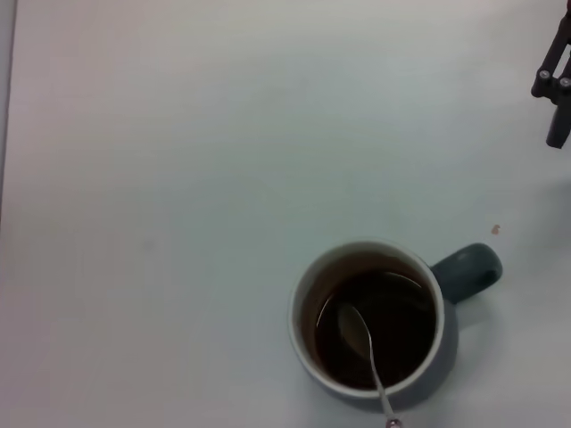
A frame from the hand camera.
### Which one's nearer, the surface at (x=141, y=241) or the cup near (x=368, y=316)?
cup near (x=368, y=316)

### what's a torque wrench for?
It tightens a bolt or nut to a specific torque.

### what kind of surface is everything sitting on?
It's a plain, smooth whitish surface.

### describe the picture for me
A mug of dark liquid with a metal spoon in it sits on a pale surface, with part of a dark jointed mechanism at the upper right edge.

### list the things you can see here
mug of dark liquid, spoon, part of a dark jointed mechanism, small reddish speck

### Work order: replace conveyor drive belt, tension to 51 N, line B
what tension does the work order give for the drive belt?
The work order gives 51 N.

